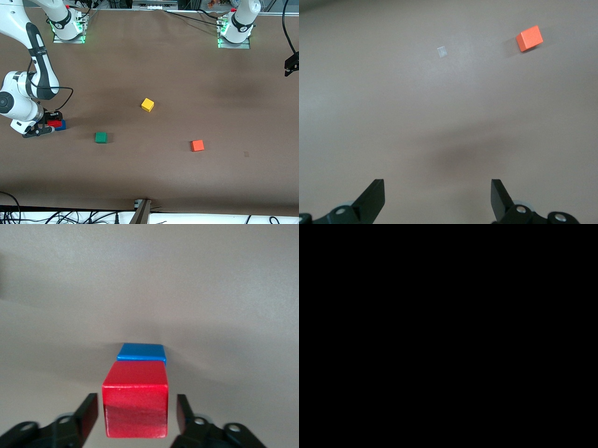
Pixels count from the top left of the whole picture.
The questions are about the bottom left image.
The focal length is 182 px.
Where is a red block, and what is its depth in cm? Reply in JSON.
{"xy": [135, 403], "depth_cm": 13.7}
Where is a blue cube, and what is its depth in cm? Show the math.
Pixel: (142, 352)
Opposite edges: (120, 350), (165, 355)
Apparent size = √((165 − 120)² + (355 − 350)²) = 45 px
Physical size ≈ 4.9 cm
Depth = focal length × physical size ÷ apparent size = 182 × 4.9 ÷ 45 = 19.8 cm
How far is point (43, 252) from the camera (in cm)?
20.1
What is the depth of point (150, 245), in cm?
20.1
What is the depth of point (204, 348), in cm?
22.8
